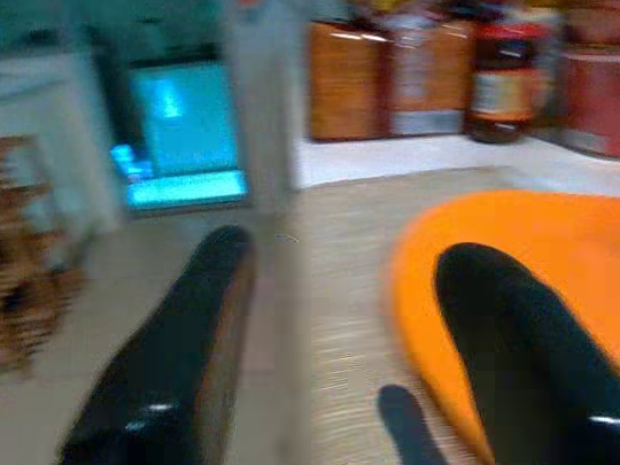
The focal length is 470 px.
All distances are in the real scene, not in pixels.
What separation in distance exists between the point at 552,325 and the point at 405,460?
0.335 ft

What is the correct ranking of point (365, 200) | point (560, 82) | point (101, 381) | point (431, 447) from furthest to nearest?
point (560, 82) → point (365, 200) → point (431, 447) → point (101, 381)

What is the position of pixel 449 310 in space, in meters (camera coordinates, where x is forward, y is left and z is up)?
(0.100, -0.030, -0.017)

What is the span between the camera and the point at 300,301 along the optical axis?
0.789ft

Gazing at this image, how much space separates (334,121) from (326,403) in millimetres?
362

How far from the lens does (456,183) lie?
0.36m

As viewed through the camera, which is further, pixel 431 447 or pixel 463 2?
pixel 463 2

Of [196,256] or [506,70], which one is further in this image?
[506,70]

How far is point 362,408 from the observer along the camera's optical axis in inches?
6.77

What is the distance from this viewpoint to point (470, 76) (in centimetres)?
45.4

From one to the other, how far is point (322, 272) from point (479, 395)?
17.7 centimetres

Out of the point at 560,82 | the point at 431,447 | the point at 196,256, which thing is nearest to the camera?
the point at 196,256

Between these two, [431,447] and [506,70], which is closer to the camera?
[431,447]

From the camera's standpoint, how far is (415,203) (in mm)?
331

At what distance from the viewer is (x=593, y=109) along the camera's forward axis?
0.38 metres

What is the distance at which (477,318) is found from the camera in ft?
0.28

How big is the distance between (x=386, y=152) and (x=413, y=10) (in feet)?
0.46

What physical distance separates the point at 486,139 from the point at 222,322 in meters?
0.44

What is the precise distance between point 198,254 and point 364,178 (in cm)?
30.4

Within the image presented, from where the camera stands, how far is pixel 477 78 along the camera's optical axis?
1.458 feet

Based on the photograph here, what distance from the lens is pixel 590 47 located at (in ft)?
1.30

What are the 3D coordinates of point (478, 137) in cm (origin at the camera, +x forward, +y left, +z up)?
(46.1, -16.9, 9.6)

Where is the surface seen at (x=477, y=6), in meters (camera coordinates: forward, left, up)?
(0.444, -0.164, 0.221)
